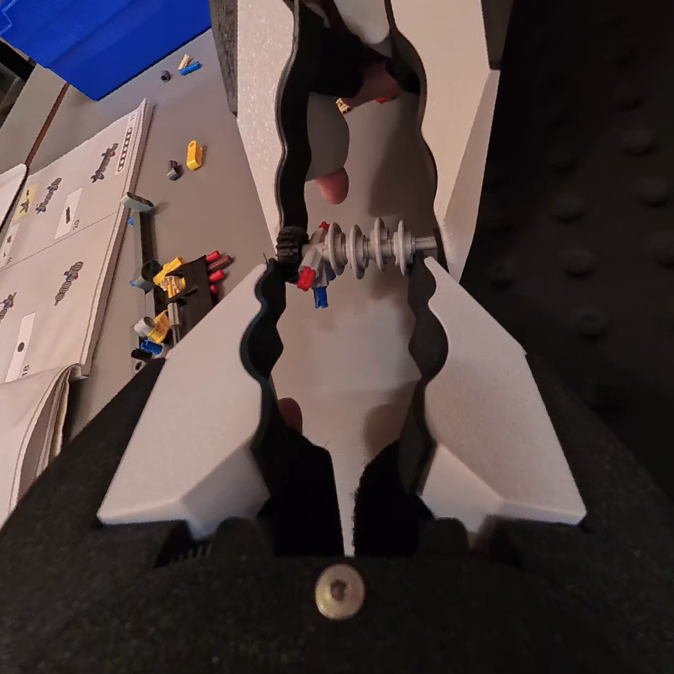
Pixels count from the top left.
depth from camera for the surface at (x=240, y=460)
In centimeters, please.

7.2 centimeters.

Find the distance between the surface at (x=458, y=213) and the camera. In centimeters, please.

12.5 centimeters.

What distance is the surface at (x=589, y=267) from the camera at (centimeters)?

12.6 centimeters.

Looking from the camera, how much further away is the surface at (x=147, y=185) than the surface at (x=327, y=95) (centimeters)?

16.3 centimeters.

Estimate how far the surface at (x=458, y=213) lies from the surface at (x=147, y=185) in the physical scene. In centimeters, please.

29.3 centimeters.

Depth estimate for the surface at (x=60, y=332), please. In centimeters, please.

29.8 centimeters.

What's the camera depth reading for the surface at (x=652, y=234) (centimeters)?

12.0 centimeters.

